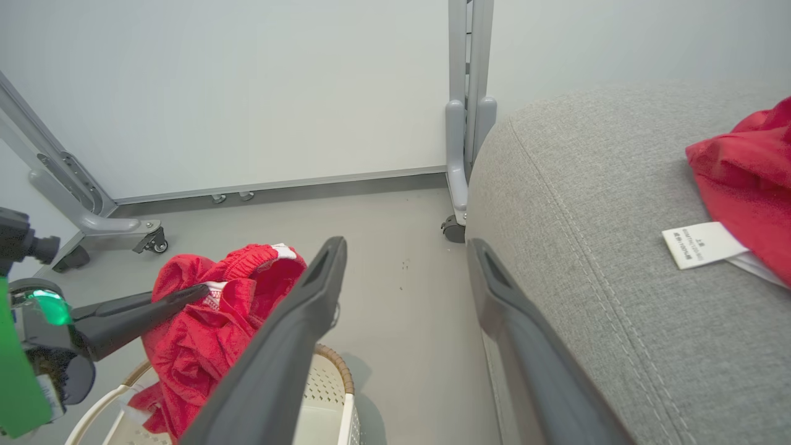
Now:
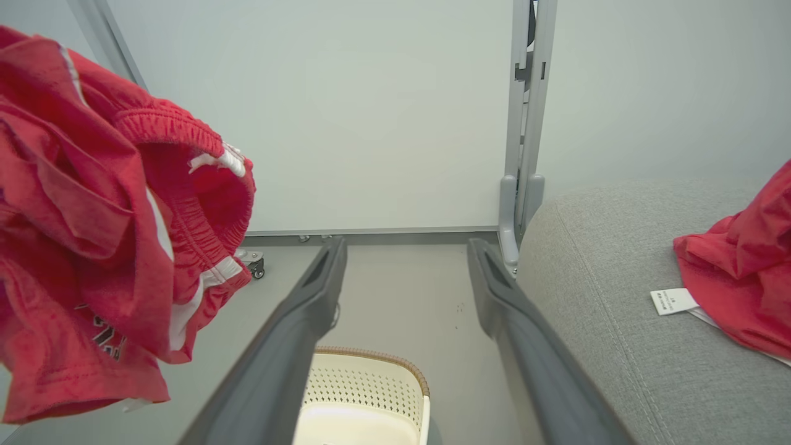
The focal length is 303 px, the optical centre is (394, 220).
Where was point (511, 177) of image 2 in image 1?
[458, 102]
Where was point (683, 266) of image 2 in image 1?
[706, 187]
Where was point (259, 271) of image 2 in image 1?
[160, 243]
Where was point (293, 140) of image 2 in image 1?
[171, 66]
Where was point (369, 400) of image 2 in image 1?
hidden
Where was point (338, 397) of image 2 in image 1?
hidden
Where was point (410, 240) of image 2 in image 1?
[346, 190]
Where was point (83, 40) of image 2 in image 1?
out of view
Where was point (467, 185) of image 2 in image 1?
[406, 116]
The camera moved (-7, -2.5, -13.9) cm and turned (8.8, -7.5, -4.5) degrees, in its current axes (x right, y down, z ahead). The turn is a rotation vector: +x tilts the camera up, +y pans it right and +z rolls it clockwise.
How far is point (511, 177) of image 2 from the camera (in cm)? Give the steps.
In image 1: (458, 102)
Lens distortion: small
With the camera's turn undone = (458, 102) rotated by (-8.8, 7.5, 4.5) degrees = (504, 156)
Shift in y = 156 - 177 = -21 px
Pixels from centre = 156 - 220 = -64 px
Depth = (focal length * move down - pixels from centre * move ahead) / shift = (303 * (-2.5) - (-64) * (-13.9)) / (-21) = (-757.5 - 889.6) / (-21) = -1647.1 / (-21) = 78.4 cm
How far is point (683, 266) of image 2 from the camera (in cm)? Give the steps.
In image 1: (706, 187)
Lens distortion: too large to triangulate
Estimated depth ~ 29.4 cm
